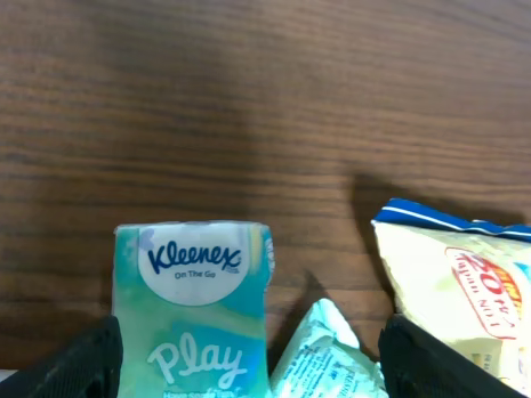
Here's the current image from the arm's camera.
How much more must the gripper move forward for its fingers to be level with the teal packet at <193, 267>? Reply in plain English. Approximately 2.8 centimetres.
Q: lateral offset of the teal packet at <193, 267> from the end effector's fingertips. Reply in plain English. 1.7 centimetres left, more or less.
